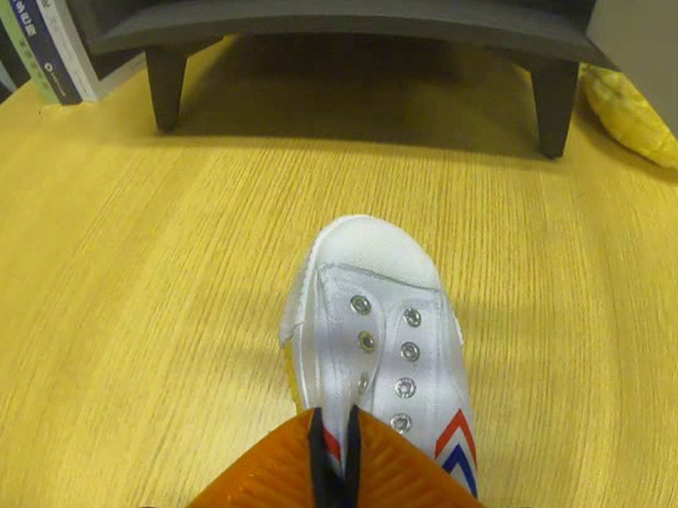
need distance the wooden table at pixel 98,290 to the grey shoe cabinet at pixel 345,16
24.1 centimeters
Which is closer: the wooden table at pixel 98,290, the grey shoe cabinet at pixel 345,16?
The grey shoe cabinet
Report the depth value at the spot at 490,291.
21.9 centimeters
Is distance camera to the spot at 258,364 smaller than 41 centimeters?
Yes
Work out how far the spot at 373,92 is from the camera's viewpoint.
32.8 centimeters
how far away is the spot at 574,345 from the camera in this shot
19.7 centimeters
